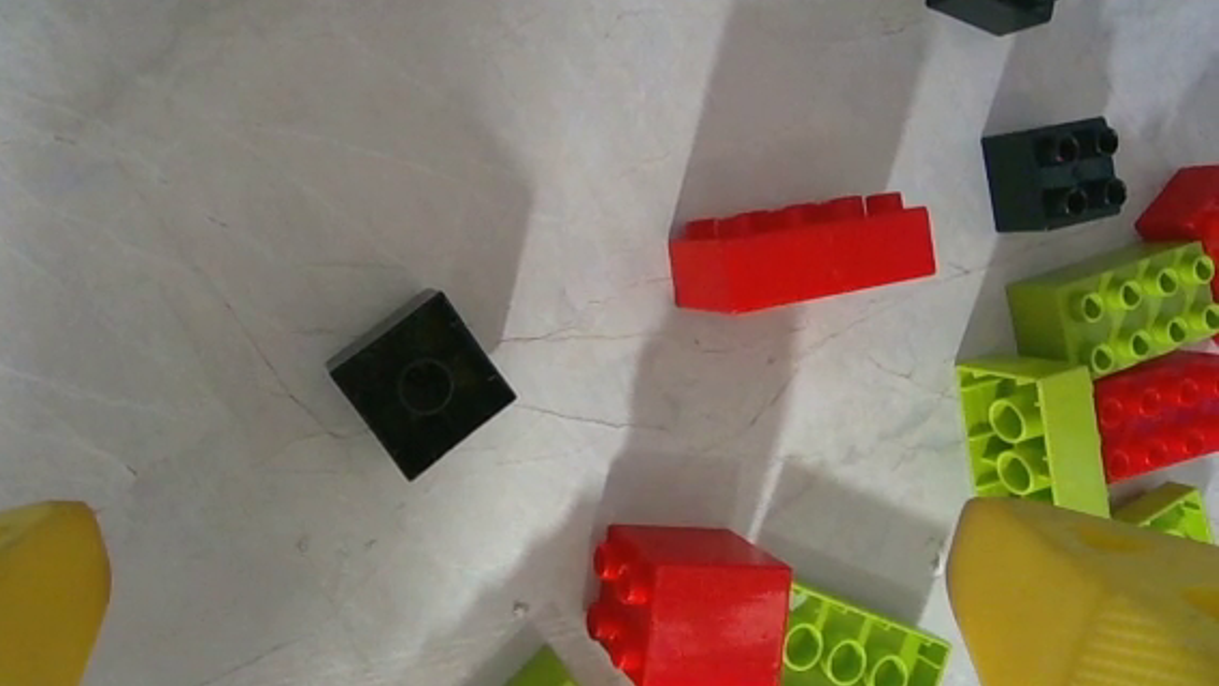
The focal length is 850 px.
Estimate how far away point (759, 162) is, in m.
0.25
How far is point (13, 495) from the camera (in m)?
0.19
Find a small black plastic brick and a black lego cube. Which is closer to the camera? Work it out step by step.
Small black plastic brick: at (418, 377), depth ~ 19.8 cm
Black lego cube: at (1054, 181), depth ~ 25.6 cm
Comparison: 19.8 < 25.6
Closer to the camera: small black plastic brick
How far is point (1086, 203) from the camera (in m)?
0.25
